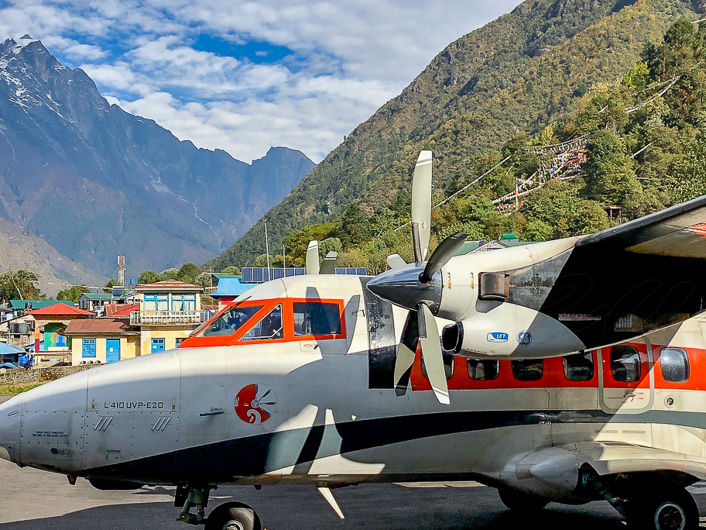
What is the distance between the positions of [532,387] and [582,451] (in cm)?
92

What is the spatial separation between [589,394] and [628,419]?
565 millimetres

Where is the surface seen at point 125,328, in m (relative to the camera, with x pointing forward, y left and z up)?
(71.26, 18.16, -5.21)

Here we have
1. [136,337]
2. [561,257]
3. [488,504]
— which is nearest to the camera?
[561,257]

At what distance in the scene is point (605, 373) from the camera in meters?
9.43

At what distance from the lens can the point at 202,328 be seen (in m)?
9.54

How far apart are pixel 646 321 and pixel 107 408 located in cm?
571

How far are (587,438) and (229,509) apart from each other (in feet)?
13.2

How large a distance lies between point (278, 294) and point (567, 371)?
11.1 feet

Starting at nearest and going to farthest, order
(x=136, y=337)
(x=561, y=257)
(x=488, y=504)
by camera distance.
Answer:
(x=561, y=257)
(x=488, y=504)
(x=136, y=337)

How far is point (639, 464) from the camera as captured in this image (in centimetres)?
857

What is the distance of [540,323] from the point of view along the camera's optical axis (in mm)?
8349

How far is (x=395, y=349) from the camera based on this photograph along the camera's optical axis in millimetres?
9241

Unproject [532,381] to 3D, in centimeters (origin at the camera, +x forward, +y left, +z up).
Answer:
(936, -205, -134)

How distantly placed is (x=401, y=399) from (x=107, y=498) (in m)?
6.43

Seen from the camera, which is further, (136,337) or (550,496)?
(136,337)

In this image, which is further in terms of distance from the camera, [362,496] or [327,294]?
[362,496]

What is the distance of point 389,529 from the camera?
403 inches

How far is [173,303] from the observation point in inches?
2999

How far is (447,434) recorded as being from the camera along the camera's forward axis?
921 cm

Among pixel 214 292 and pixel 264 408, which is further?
pixel 214 292

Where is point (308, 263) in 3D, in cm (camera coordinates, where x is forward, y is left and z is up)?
(1129, 56, 2)

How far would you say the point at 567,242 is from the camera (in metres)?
8.51
